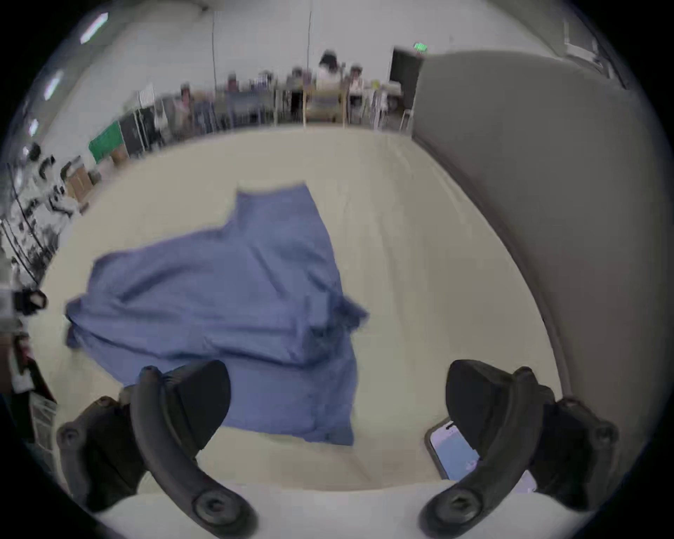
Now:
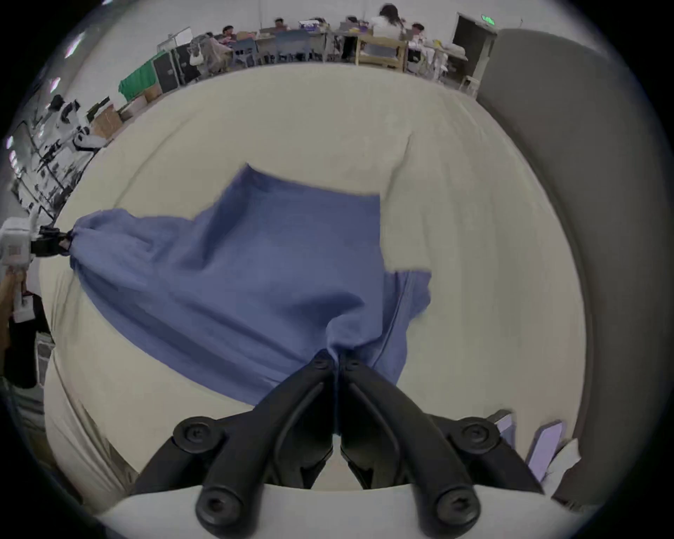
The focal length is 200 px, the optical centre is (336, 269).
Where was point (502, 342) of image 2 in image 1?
[439, 358]
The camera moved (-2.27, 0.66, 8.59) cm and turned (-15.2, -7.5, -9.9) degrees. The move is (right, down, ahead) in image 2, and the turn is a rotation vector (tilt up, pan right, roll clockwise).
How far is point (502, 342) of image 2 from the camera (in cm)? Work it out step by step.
In image 1: (439, 358)
Lens distortion: too large to triangulate
Estimated depth ≈ 15.5 cm
